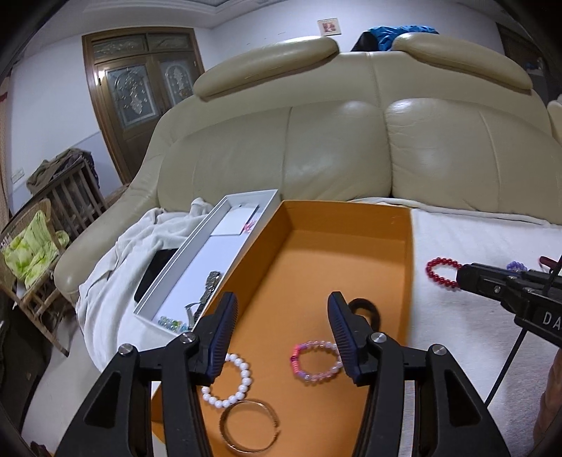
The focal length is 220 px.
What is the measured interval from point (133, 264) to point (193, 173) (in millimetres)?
302

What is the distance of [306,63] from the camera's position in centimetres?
45.7

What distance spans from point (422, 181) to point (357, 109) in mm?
230

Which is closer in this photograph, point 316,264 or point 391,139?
point 316,264

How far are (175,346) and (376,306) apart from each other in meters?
0.223

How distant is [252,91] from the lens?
21.55 inches

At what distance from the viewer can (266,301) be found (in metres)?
0.275

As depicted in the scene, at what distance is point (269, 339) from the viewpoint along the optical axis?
0.761 ft

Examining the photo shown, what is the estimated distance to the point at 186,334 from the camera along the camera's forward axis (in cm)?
7.7

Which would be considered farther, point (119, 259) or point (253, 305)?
point (119, 259)

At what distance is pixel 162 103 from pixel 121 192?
162.0 cm

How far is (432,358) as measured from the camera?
56 millimetres

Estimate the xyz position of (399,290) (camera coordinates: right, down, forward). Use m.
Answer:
(0.147, 0.060, 0.233)

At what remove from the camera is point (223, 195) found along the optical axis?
1.686 ft

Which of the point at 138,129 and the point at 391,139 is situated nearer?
the point at 391,139

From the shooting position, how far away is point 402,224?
0.273 m

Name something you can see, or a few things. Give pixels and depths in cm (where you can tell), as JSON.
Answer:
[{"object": "white tray", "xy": [189, 246], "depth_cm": 38.0}, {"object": "white pearl bracelet", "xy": [230, 381]}, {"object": "dark phone", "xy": [154, 274]}, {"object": "orange box", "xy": [409, 253]}, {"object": "gold bangle", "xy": [249, 430]}, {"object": "pink bead bracelet", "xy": [316, 362]}]

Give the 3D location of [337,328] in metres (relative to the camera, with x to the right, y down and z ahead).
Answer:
(0.027, 0.041, 0.094)
